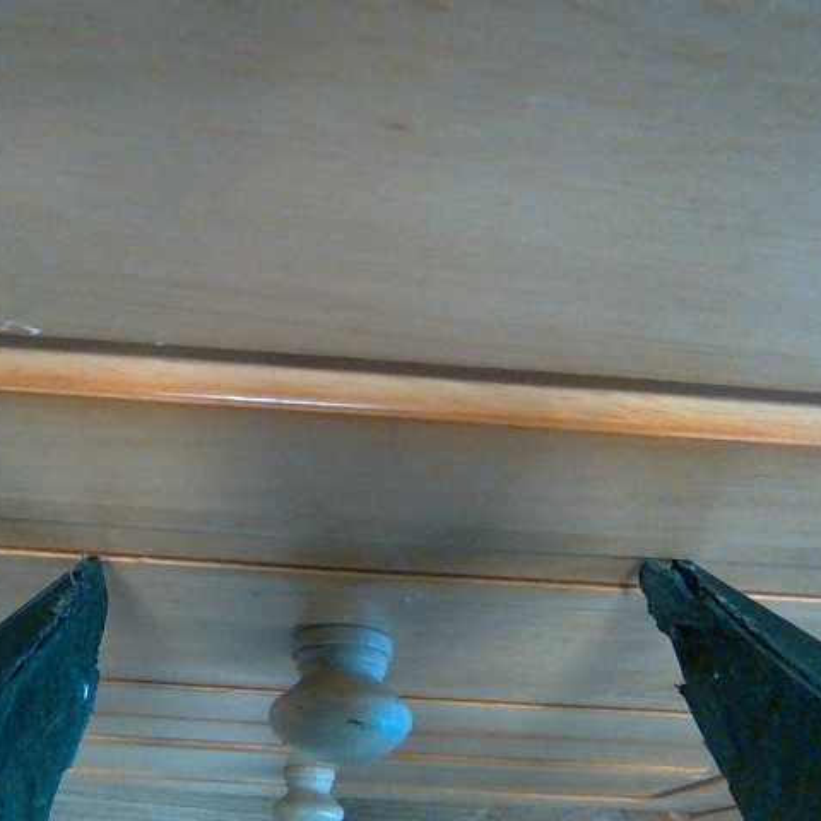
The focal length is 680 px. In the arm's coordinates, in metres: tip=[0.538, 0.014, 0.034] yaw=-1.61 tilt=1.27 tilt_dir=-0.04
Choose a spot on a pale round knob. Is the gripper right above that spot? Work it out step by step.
Pale round knob: pixel (342, 710)
Where the gripper would land: (371, 571)
Gap right in the image ~ -0.003 m
Gap up in the image ~ -0.012 m
Image right, in the arm's axes = (cos(yaw), sin(yaw)) = (cos(-1.61), sin(-1.61)) = (-0.039, -0.999)
Image up, in the arm's axes = (-sin(yaw), cos(yaw)) = (0.999, -0.039)
Move = gap right * image right + gap up * image up = -0.003 * (-0.039, -0.999) + (-0.012) * (0.999, -0.039) = (-0.012, 0.003) m
Goal = tip + move = (0.538, 0.014) + (-0.012, 0.003) = (0.526, 0.017) m
Length of the move = sqrt((-0.012)**2 + 0.003**2) = 0.012 m
Lined up (within 0.02 m)? 0.012 < 0.02, so yes
